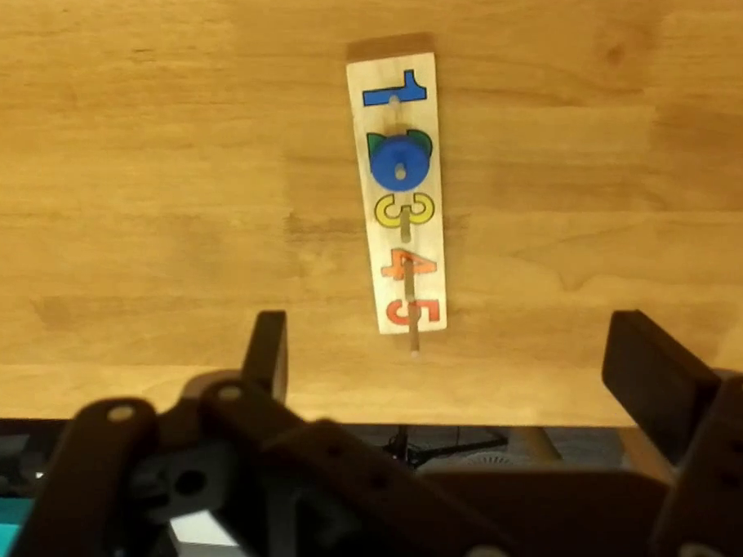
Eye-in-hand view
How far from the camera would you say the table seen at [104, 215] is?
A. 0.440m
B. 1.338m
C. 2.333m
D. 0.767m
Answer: A
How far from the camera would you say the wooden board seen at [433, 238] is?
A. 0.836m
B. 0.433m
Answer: B
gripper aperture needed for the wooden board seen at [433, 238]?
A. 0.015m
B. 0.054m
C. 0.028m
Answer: B
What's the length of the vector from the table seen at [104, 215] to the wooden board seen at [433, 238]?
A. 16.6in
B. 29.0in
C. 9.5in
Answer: C
